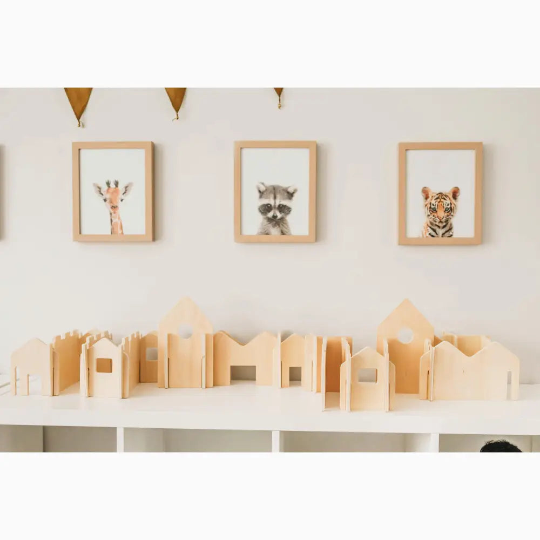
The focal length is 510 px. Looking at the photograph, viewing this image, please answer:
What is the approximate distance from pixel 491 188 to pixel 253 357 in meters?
0.88

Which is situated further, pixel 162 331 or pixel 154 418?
pixel 162 331

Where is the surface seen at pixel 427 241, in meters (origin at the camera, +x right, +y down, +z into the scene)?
(0.48, -0.09, 1.55)

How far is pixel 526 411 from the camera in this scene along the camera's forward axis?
126 centimetres

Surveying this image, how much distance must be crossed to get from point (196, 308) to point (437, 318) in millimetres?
737

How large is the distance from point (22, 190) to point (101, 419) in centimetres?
81

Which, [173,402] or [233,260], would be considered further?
[233,260]

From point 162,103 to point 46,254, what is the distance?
1.98 ft

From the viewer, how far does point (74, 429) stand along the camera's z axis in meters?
1.62

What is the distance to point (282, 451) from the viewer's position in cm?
126

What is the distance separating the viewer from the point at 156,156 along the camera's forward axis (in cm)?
160

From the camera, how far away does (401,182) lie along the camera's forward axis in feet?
5.09

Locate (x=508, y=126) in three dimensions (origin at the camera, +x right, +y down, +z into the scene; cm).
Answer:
(72, -43, 154)

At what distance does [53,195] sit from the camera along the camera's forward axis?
5.32 feet

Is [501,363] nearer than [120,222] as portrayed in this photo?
Yes

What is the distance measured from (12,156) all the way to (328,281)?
107cm

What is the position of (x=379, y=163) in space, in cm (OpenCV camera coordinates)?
(34, -33, 157)

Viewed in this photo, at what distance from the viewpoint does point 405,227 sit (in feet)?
5.12

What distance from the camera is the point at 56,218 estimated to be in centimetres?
163

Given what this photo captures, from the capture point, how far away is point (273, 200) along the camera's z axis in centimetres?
157

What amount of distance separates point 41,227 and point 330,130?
96 cm
